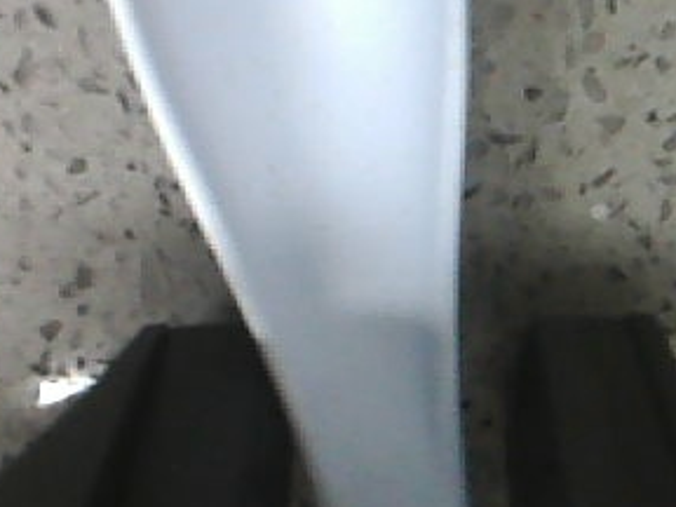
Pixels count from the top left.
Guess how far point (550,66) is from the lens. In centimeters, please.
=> 12.9
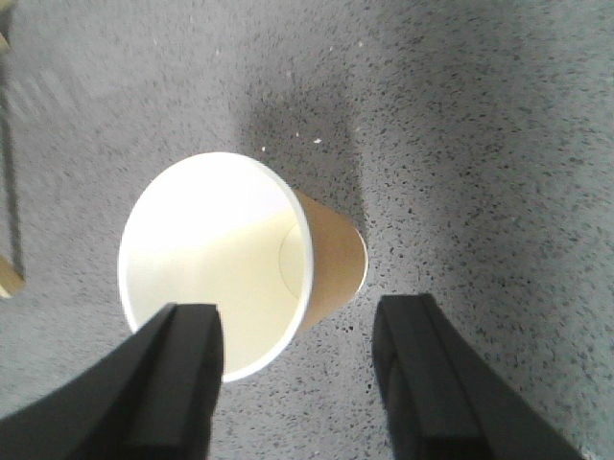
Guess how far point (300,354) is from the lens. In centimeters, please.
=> 30.3
